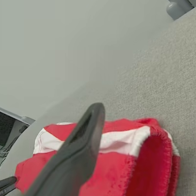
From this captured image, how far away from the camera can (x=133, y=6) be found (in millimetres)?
658

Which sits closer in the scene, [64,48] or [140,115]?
[140,115]

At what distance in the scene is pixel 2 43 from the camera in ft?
2.917

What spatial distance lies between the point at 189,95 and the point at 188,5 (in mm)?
498

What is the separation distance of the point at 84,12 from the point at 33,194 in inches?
27.61

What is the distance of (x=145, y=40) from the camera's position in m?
0.739

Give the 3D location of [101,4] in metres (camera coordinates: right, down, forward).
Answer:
(0.011, -0.266, 0.677)

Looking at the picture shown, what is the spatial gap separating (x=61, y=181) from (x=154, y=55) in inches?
10.83

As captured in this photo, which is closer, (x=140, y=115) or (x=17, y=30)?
(x=140, y=115)

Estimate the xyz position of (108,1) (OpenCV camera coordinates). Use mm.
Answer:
(29, -270, 664)

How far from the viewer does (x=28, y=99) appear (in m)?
1.143

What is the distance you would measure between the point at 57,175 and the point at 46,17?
0.747 metres

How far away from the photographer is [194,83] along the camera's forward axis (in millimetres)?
219

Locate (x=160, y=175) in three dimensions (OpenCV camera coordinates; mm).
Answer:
(45, 57, 171)

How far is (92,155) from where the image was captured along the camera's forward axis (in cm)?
8.7

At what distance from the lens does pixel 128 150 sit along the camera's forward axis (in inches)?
6.61

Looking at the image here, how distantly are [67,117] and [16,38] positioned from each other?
504mm

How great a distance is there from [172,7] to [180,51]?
0.418 m

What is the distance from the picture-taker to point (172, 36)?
0.314m

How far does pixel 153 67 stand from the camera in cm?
30.1
